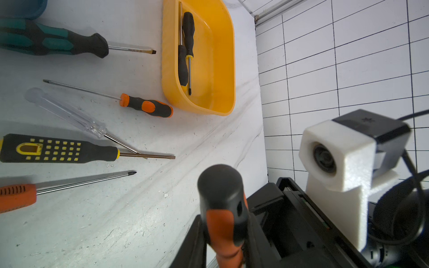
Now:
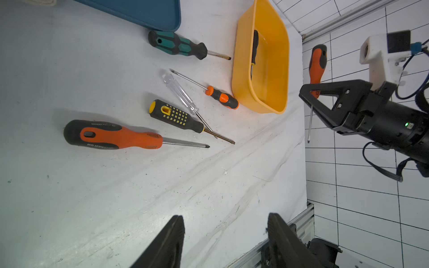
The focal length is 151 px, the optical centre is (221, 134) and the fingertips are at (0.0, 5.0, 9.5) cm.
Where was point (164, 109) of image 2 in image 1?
[25, 148]
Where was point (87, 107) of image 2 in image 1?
out of view
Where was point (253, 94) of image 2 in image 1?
[186, 99]
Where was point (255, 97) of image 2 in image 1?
[190, 103]
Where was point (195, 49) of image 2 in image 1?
[84, 45]
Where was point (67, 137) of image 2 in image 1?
out of view
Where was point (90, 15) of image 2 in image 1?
out of view
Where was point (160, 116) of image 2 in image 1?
[20, 159]
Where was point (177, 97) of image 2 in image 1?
[64, 119]
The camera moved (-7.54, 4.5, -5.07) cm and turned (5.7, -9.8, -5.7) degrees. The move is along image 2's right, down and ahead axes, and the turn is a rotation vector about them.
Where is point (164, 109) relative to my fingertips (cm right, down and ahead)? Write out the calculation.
Same point in image 1: (25, 148)
Lens distortion: small
Corrected for the turn = (25, 148) rotated by (-5.7, 9.8, 5.7) degrees = (80, 144)
Disparity in x = 80 - 164 = -84 px
Pixels from centre = 80 - 221 = -141 px
Depth = (focal length * move right - pixels from centre * move ahead) / disparity = (151 * (-7.54) - (-141) * (-5.07)) / (-84) = (-1138.54 - 714.87) / (-84) = -1853.41 / (-84) = 22.1 cm
Right of the camera ~ -8.4 cm
Down from the camera ~ -3.4 cm
From the fingertips = (right, down, depth) - fingertips = (-8.4, -3.4, 22.1) - (0.0, 5.0, 9.5) = (-8.4, -8.4, 12.6) cm
Between the fingers? no
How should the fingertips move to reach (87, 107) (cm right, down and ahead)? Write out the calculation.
Same point in image 1: out of view, so can't triangulate
Depth by eye ~ 18.2 cm
Right of the camera ~ -16.3 cm
Down from the camera ~ -3.1 cm
From the fingertips = (right, down, depth) - fingertips = (-16.3, -3.1, 18.2) - (0.0, 5.0, 9.5) = (-16.3, -8.1, 8.7) cm
Between the fingers? no
